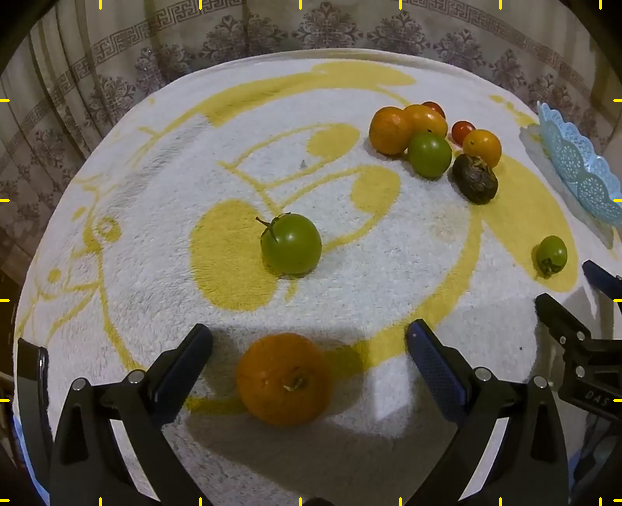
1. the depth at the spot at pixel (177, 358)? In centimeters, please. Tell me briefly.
Its depth is about 7.6 cm.
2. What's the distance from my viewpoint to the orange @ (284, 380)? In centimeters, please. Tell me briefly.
Its depth is about 7.6 cm.
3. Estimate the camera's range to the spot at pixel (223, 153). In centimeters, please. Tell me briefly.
Depth: 17.5 cm.
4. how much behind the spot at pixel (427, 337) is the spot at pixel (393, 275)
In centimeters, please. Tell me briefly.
The gap is 3.4 cm.
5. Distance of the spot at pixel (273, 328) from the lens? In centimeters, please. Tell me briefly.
Roughly 11.1 cm.
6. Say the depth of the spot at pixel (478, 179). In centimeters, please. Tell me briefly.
Depth: 13.1 cm.
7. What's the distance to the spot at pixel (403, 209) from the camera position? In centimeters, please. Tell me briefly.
Roughly 14.2 cm.
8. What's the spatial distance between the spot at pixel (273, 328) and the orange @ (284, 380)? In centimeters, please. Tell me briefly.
It comes to 3.6 cm.
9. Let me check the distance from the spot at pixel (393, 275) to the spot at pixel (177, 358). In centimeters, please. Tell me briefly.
Best guess: 10.9 cm.
